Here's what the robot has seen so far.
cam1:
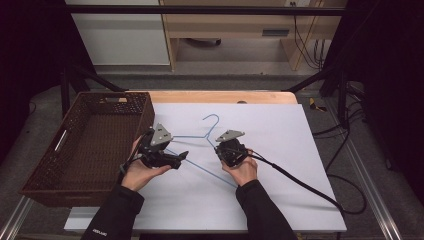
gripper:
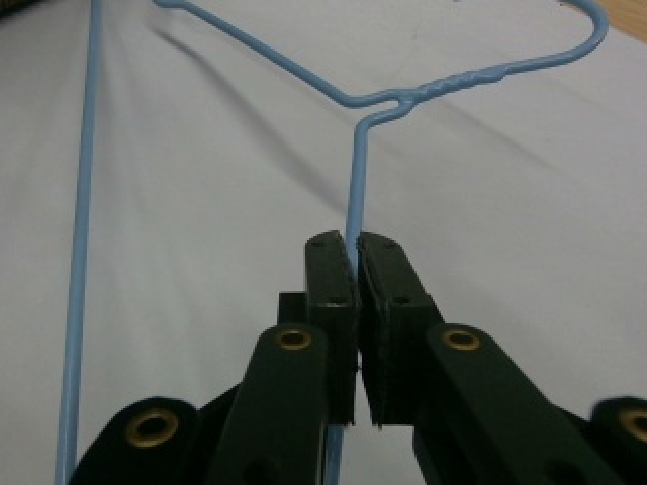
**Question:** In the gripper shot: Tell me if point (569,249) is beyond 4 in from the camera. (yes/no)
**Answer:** yes

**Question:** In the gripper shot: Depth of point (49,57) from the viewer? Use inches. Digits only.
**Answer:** 8.7

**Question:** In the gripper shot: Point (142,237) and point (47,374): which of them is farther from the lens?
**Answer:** point (142,237)

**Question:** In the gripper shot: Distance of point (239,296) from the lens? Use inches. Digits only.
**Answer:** 6.6

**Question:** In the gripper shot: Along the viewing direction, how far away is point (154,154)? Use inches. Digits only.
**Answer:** 7.7

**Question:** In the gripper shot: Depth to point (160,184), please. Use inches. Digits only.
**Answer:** 7.4

